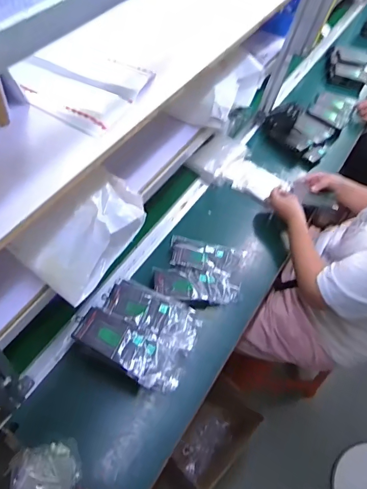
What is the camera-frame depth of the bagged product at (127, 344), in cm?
81.1
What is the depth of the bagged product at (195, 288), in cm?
97.1
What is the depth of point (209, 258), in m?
1.018
